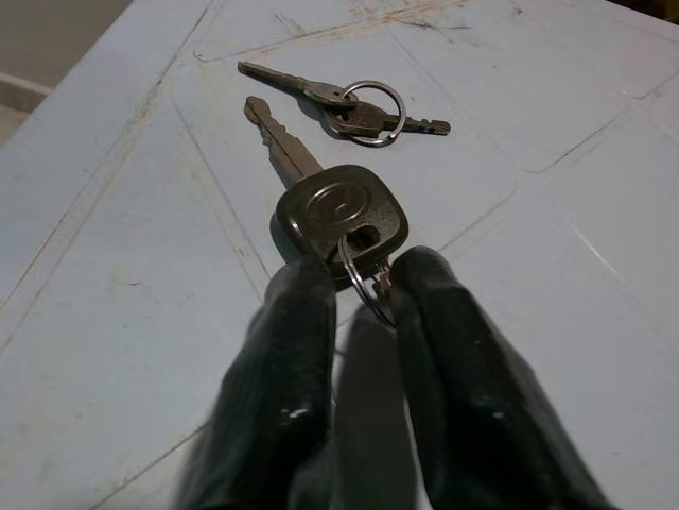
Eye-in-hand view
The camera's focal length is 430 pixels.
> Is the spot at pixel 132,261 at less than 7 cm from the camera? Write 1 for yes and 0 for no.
0
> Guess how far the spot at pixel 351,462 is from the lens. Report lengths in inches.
3.6 in
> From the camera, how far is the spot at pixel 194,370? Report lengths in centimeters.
9.6 cm
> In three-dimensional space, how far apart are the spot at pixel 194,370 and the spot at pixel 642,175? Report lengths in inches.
7.3 in
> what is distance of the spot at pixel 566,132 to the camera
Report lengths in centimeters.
17.9 cm
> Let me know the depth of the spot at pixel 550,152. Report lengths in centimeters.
16.8 cm
